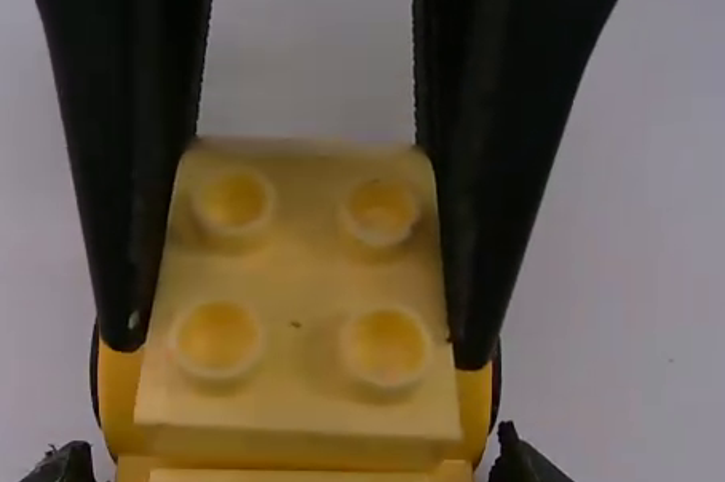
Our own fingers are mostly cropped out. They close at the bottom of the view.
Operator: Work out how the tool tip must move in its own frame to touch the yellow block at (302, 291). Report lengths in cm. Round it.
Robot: right: 0 centimeters / up: 4 centimeters / back: 1 centimeter
